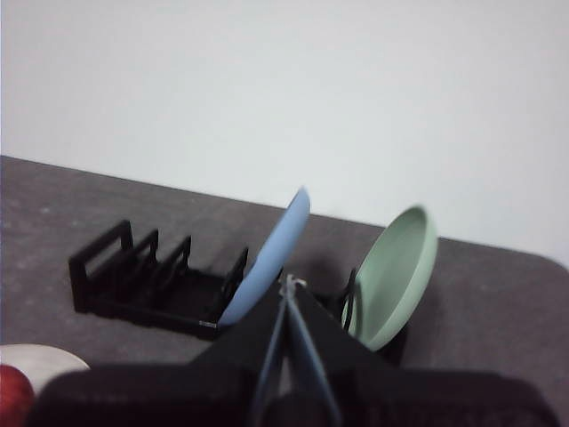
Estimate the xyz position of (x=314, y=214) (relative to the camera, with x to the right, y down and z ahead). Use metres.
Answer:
(0.048, 0.005, 0.848)

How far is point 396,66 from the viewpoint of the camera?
0.715 meters

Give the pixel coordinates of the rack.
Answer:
(147, 279)

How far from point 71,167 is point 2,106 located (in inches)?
7.65

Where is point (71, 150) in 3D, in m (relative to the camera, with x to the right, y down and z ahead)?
(-0.492, -0.138, 0.903)

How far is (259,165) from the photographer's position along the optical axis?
33.01 inches

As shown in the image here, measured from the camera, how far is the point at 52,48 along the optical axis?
2.664 feet

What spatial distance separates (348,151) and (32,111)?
2.273ft

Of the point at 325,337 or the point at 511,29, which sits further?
the point at 511,29

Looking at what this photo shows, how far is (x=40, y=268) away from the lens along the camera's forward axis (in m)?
0.582

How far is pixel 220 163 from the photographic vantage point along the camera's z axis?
85.2 cm

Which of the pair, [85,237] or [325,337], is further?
[85,237]

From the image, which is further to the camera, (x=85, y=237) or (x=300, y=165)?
(x=300, y=165)

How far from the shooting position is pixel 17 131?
0.906m

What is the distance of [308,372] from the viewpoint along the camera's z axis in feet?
0.299

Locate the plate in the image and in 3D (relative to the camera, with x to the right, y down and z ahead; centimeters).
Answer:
[40,361], at (-25.9, 15.4, 41.4)

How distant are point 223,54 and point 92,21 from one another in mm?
266

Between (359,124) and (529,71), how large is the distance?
0.965 ft

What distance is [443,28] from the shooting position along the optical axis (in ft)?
2.231
